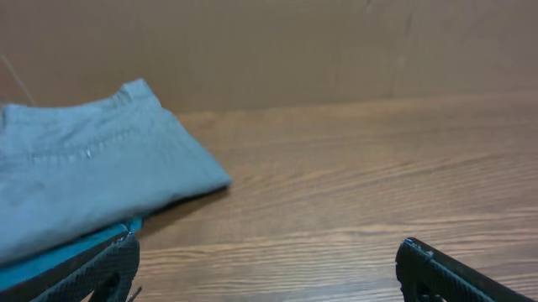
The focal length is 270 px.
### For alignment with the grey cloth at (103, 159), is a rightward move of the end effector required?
No.

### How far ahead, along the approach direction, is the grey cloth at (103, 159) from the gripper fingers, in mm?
Approximately 240 mm.

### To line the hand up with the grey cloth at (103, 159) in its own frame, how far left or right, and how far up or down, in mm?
Left by 216 mm, down by 93 mm.

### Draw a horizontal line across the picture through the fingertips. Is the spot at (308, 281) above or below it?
Below.

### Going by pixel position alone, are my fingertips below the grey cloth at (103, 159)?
Yes.

